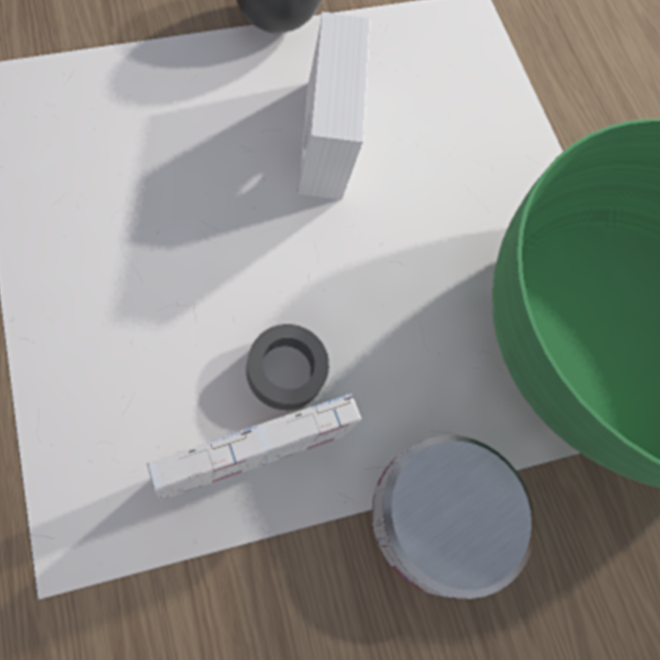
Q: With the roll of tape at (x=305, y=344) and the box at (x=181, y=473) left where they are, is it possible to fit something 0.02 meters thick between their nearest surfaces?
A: No
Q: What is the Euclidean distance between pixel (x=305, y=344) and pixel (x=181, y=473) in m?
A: About 0.11 meters
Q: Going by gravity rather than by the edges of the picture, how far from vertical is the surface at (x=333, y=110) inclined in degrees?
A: About 90 degrees
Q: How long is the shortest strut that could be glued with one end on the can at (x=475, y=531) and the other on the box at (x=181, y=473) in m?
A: About 0.03 meters
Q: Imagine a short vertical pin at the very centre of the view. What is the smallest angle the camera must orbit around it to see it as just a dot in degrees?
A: About 21 degrees
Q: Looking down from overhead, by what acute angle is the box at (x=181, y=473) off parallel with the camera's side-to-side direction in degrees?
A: About 21 degrees
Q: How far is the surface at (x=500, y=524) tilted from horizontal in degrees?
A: About 0 degrees
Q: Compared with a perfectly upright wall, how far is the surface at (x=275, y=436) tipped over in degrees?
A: About 90 degrees
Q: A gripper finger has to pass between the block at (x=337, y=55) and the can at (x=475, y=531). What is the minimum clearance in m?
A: About 0.17 meters
